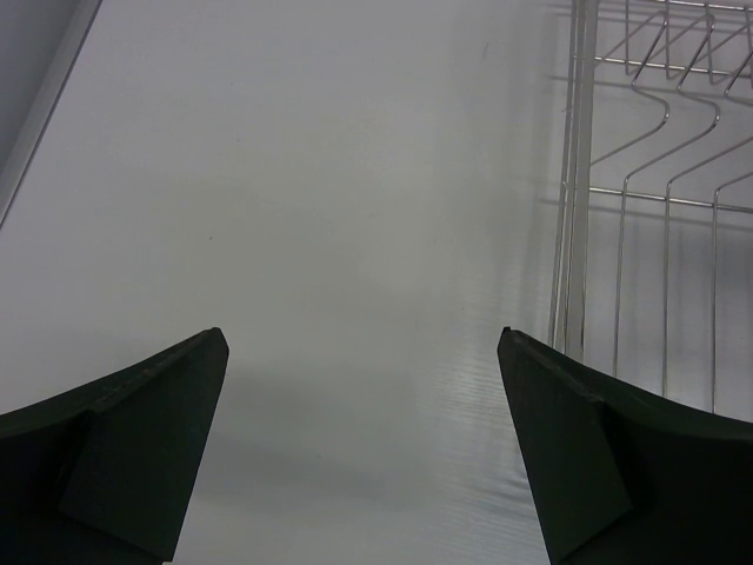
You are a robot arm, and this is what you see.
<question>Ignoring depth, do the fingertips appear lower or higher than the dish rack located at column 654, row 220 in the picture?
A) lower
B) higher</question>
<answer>A) lower</answer>
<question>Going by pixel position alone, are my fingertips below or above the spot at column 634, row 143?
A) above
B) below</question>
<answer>B) below</answer>
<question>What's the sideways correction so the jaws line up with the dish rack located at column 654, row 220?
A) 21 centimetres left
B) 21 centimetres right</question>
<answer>B) 21 centimetres right</answer>
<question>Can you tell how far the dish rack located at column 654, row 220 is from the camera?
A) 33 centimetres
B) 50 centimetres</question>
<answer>A) 33 centimetres</answer>
